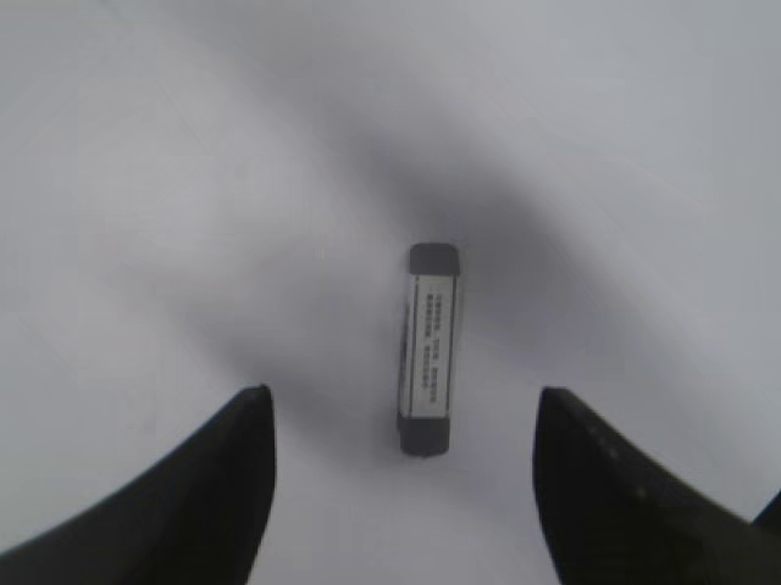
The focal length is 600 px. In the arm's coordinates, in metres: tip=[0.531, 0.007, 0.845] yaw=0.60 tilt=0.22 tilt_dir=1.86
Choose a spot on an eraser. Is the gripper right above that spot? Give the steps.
Eraser: pixel (435, 268)
Where the gripper would land: (383, 335)
Offset right in the image ≈ 0.015 m
Offset up in the image ≈ 0.022 m
Image right, in the arm's axes = (cos(yaw), sin(yaw)) = (cos(0.60), sin(0.60)) = (0.825, 0.565)
Image up, in the arm's axes = (-sin(yaw), cos(yaw)) = (-0.565, 0.825)
Move = offset right × image right + offset up × image up = 0.015 × (0.825, 0.565) + 0.022 × (-0.565, 0.825) = (0.000, 0.027) m
Target = tip + move = (0.531, 0.007) + (0.000, 0.027) = (0.531, 0.034) m
Distance to move = √(0.000² + 0.027²) = 0.027 m
Lined up (within 0.02 m)? 0.027 ≥ 0.02, so no
